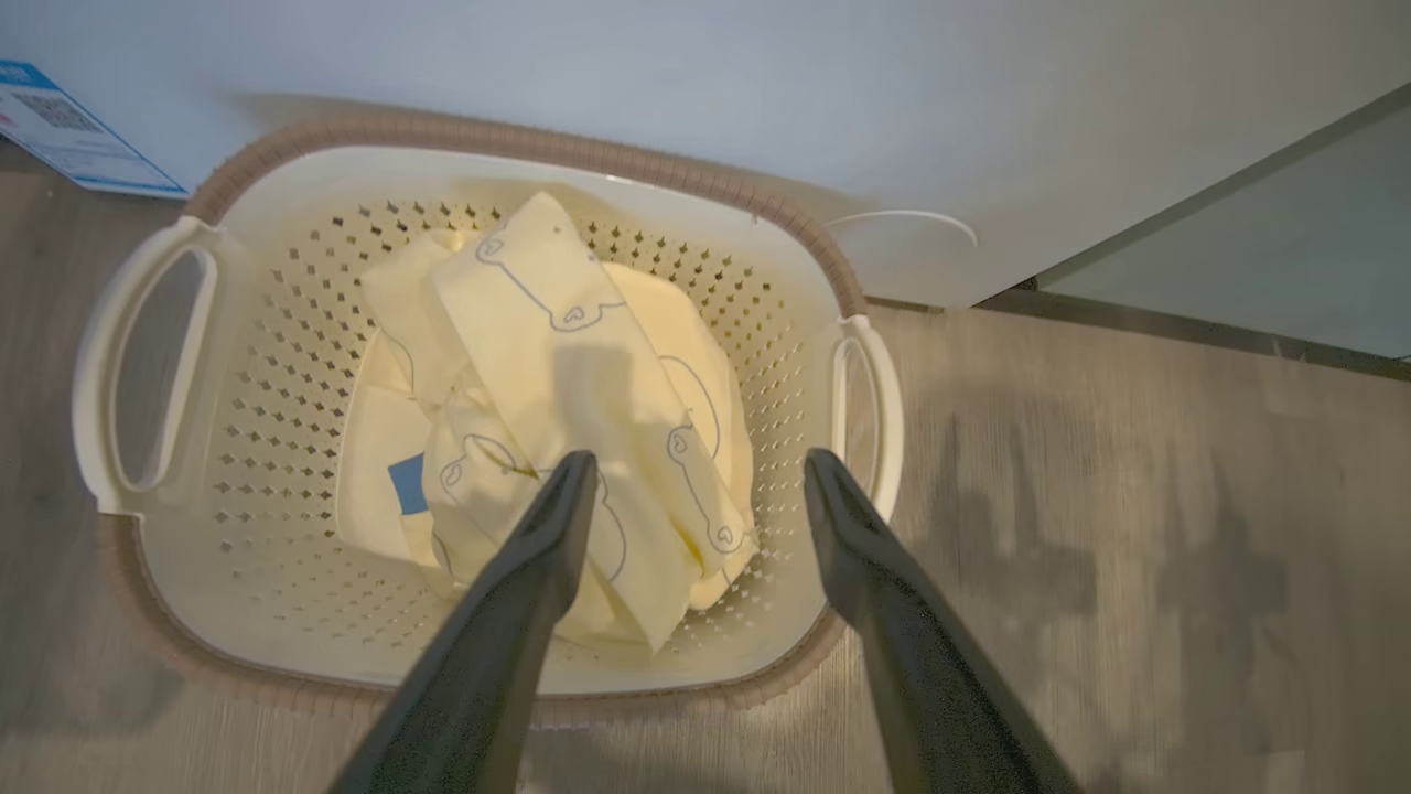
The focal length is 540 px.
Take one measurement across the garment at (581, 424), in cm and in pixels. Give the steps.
True size ≈ 16.5 cm
Opposite edges: (426, 451), (739, 397)
Size in the image = √((739 - 426)² + (451 - 397)²) = 318 px
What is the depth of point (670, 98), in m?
0.217
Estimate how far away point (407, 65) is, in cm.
20.8
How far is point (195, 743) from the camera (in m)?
0.293
